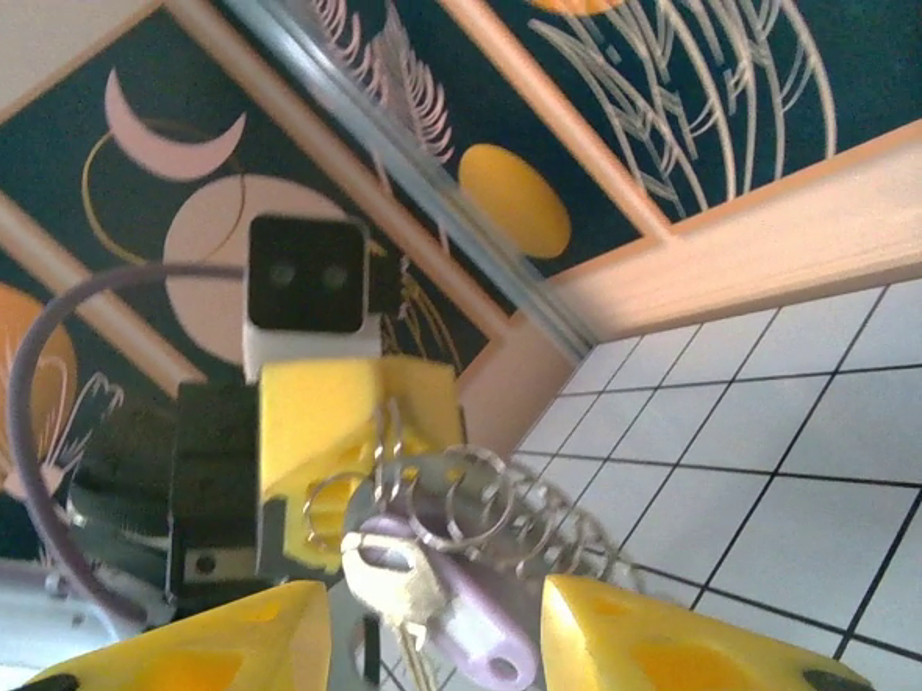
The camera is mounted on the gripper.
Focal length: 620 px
end effector to the key at (396, 585) axial: 3.0 centimetres
the key at (396, 585) lateral position vs fingertips: Left by 0.8 centimetres
depth to the floor tiles at (813, 516): 39.1 centimetres
TCP lateral offset to the floor tiles at (813, 516): Right by 24.7 centimetres
